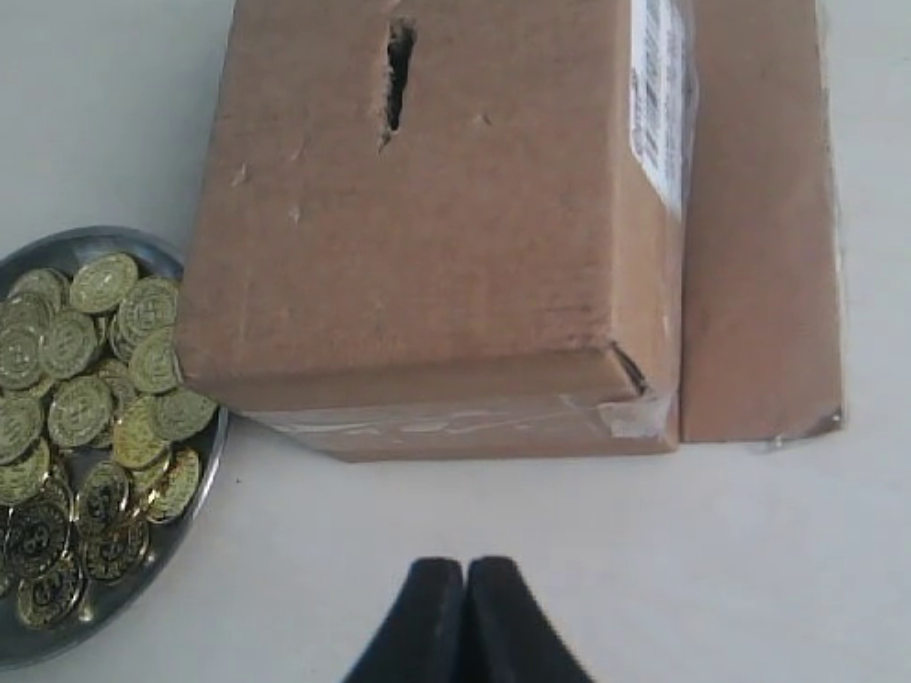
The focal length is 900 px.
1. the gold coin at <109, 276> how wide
3.5 centimetres
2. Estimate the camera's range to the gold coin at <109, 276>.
42.9 centimetres
